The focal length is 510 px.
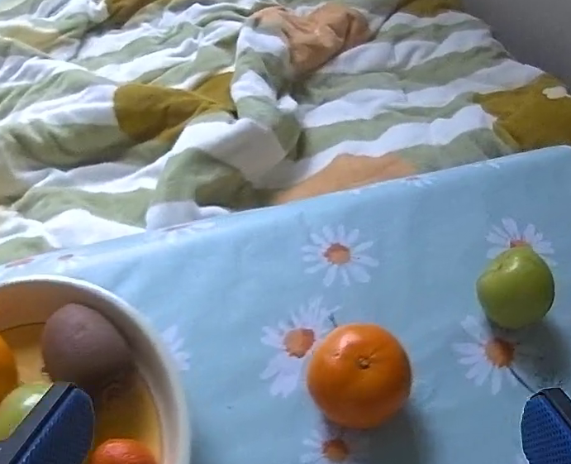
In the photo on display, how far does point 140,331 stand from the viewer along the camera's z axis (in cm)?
27.5

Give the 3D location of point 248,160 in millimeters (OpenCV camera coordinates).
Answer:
(-45, -86, 607)

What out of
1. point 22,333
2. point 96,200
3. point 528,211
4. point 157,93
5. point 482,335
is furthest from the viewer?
point 157,93

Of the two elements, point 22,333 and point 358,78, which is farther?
point 358,78

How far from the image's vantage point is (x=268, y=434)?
274mm

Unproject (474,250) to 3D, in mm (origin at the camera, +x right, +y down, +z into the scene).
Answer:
(143, 13, 368)

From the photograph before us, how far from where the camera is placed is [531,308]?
11.68 inches

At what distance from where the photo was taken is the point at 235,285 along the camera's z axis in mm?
340

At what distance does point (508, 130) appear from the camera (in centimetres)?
67.1

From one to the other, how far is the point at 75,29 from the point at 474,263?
35.77 inches

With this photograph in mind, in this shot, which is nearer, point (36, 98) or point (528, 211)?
point (528, 211)

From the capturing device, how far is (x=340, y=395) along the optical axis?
254mm

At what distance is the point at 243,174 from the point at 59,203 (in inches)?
9.57

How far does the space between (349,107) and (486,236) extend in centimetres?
47.3

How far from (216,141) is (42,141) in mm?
280

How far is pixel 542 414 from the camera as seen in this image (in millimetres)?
97

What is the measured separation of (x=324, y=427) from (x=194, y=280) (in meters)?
0.132

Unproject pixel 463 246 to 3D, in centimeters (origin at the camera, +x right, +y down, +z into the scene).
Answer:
(13.5, 1.0, 37.0)

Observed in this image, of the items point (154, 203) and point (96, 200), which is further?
point (96, 200)

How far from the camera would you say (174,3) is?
3.197 feet

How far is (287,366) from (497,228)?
20.5 cm

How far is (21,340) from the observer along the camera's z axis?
0.292 metres

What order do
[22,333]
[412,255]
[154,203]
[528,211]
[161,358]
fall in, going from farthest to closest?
[154,203] > [528,211] > [412,255] > [22,333] > [161,358]
